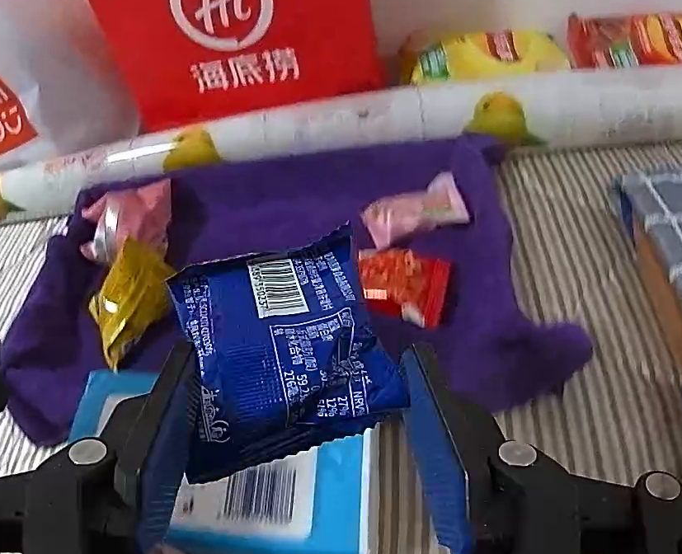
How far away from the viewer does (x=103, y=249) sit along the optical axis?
1.170 feet

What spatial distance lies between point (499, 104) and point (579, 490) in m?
0.34

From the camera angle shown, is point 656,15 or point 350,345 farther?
point 656,15

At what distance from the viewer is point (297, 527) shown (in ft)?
0.62

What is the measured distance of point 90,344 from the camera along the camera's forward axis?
0.34 m

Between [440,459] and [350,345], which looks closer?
[440,459]

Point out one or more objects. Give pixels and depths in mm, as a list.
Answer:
- blue packet [285,359]: 110 mm
- light-blue box [335,523]: 190 mm

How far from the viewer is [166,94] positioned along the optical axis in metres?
0.42

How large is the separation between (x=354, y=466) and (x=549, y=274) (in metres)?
0.20

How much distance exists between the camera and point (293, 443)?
0.11 m

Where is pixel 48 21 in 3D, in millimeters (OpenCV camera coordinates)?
(-261, -224, 356)

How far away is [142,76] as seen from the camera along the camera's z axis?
1.323 ft

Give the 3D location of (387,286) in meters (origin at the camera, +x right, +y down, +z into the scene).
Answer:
(0.028, 0.006, 0.306)

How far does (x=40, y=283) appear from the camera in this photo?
346 mm

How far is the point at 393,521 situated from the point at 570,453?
101mm

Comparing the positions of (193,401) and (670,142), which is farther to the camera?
(670,142)

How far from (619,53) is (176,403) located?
0.50 m

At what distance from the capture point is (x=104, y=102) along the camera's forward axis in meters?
0.43
